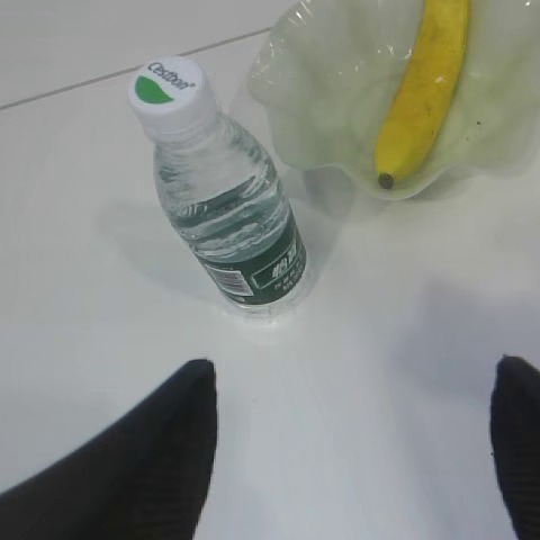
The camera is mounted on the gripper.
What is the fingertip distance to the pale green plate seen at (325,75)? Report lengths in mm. About 359 mm straight-line.
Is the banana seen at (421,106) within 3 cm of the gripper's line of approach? Nope.
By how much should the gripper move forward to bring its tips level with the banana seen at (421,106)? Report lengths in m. The banana seen at (421,106) is 0.291 m ahead.
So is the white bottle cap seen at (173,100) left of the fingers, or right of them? The white bottle cap seen at (173,100)? left.
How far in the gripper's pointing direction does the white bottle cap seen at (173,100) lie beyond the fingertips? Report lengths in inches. About 4.5 in.
